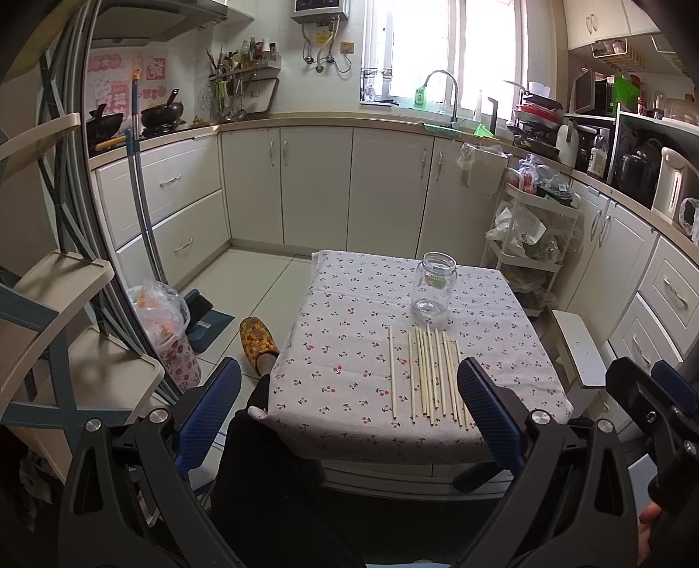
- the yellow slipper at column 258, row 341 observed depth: 85.0 cm
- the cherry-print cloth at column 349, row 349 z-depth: 45.5 cm
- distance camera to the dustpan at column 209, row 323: 100.8 cm
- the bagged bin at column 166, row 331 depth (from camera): 62.9 cm
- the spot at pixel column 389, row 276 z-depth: 65.8 cm
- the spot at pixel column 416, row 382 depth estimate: 40.3 cm
